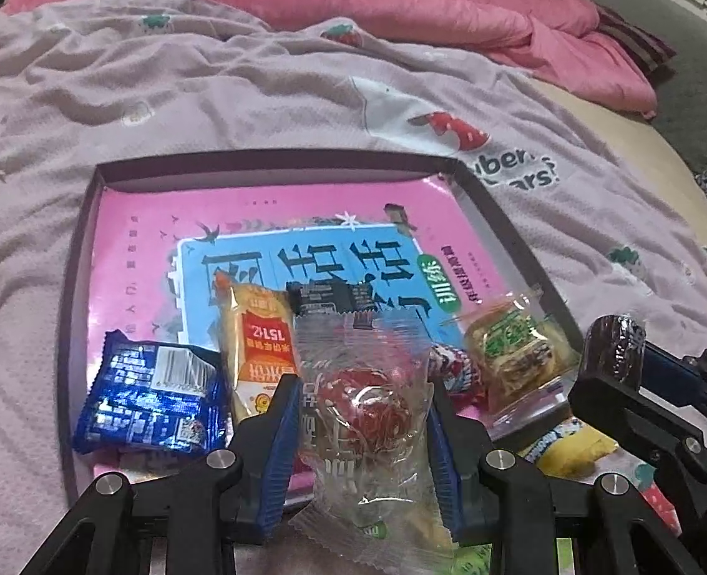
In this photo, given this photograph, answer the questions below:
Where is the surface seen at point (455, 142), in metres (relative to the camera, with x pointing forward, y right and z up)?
(0.370, 0.105, 0.150)

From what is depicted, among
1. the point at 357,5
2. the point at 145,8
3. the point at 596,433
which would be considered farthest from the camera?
the point at 357,5

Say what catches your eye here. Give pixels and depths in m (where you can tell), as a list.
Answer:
- clear-wrapped red snack [373,421]
- green label [516,352]: 0.194 m
- blue packet [148,396]: 0.146 m
- orange packet [254,339]: 0.167 m
- shallow tray [77,258]: 0.177 m

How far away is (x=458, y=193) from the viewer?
0.324 meters

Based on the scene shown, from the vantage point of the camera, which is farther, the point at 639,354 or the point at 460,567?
the point at 460,567

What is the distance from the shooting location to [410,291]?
0.828 feet

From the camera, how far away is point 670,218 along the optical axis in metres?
0.419

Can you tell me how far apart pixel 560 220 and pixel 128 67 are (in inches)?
18.32

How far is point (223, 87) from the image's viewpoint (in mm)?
327

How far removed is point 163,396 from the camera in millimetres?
148

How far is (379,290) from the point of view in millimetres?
246

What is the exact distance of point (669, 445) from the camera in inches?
3.32

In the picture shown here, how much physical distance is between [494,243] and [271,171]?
0.604ft

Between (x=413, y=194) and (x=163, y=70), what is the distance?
0.298 meters

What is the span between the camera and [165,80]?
326mm

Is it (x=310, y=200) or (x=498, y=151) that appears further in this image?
(x=498, y=151)

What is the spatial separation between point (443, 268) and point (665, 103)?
156.3 centimetres

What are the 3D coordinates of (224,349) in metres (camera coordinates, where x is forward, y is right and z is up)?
(0.164, -0.058, -0.028)
